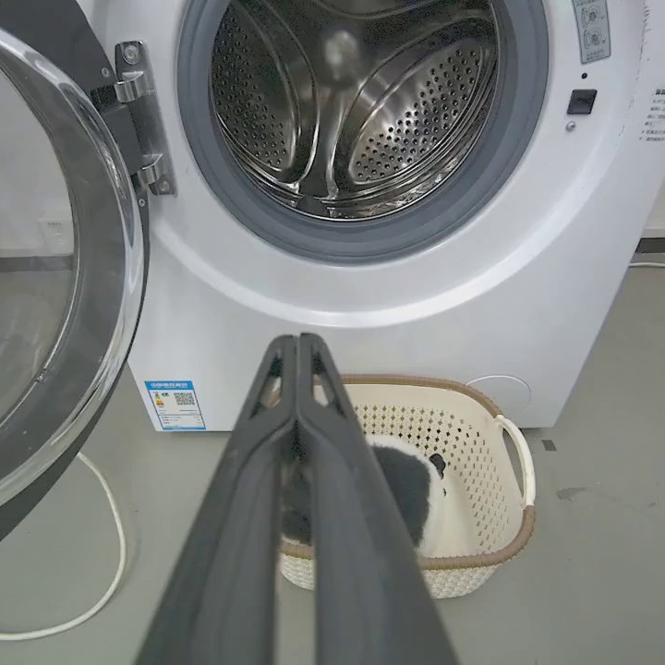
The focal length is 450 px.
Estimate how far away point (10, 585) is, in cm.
55.1
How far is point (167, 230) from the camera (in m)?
0.490
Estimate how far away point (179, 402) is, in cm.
64.2
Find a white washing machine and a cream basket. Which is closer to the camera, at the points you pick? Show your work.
White washing machine: at (479, 229), depth ≈ 48.3 cm
Cream basket: at (434, 412), depth ≈ 59.8 cm
Depths: 48.3 < 59.8
Closer to the camera: white washing machine
